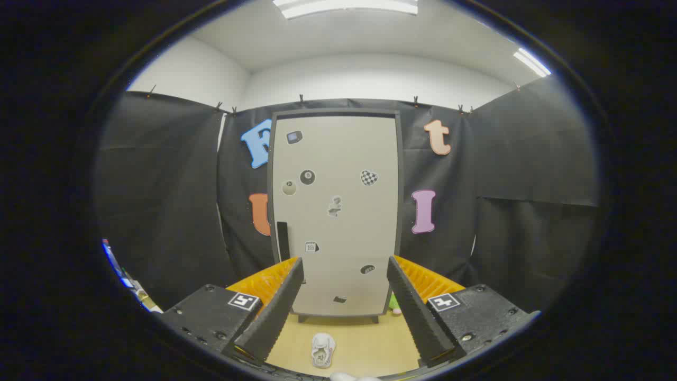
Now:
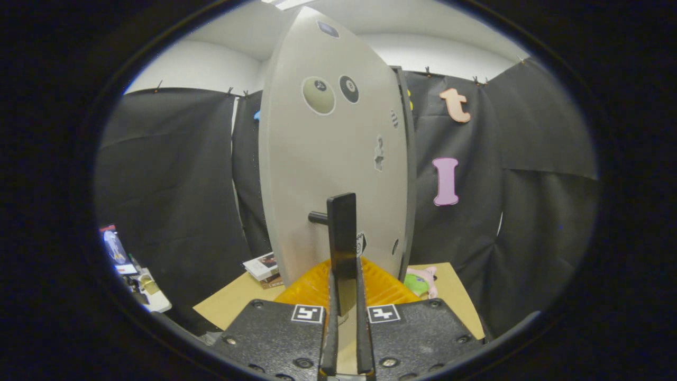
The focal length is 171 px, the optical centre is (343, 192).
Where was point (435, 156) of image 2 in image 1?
[415, 189]
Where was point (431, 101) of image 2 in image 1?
[415, 133]
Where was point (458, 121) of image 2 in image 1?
[438, 154]
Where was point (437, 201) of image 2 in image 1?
[414, 229]
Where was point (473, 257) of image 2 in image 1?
[449, 276]
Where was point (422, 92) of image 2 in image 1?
[408, 124]
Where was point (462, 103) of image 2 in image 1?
[444, 135]
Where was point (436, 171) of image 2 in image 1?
[415, 203]
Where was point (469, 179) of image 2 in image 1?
[446, 207]
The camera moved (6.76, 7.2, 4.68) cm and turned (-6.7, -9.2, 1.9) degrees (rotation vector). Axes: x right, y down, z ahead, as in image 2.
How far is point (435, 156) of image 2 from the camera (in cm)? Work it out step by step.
Match in image 1: (415, 189)
Lens distortion: too large to triangulate
Estimated depth: about 83.5 cm
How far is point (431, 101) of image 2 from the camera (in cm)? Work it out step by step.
Match in image 1: (415, 133)
Lens distortion: too large to triangulate
Estimated depth: about 77.4 cm
